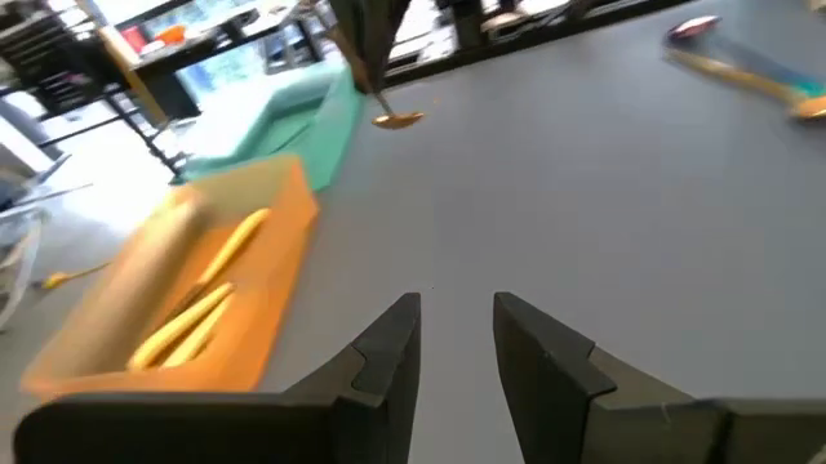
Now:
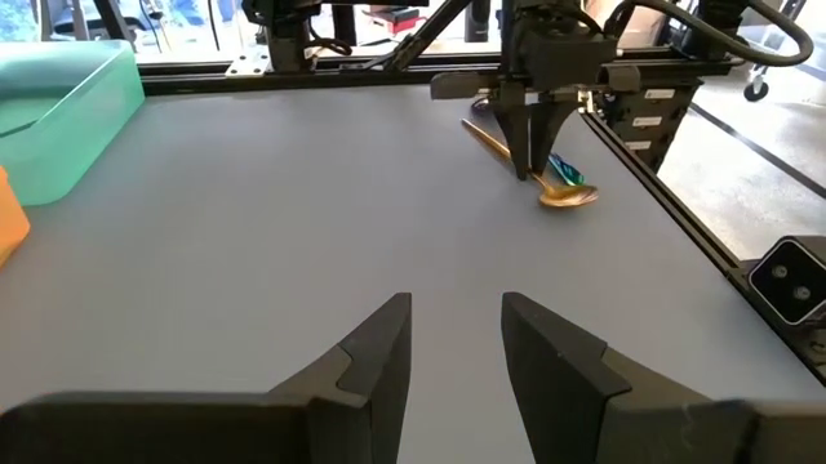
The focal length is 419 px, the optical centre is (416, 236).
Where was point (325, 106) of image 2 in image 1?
[513, 69]
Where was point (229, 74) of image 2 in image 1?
[421, 61]
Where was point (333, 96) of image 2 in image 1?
[519, 58]
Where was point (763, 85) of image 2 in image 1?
out of view
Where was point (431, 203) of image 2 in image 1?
[637, 142]
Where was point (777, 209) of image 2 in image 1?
out of view
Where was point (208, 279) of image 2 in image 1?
[448, 230]
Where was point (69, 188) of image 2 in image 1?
[334, 175]
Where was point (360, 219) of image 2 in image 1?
[567, 167]
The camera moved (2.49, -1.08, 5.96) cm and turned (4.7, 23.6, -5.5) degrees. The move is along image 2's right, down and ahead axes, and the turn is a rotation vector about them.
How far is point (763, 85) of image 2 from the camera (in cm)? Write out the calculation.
In image 1: out of view, so can't triangulate
Estimated depth ≈ 263.8 cm
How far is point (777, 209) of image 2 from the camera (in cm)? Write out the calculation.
In image 1: out of view, so can't triangulate
Estimated depth ≈ 176.9 cm
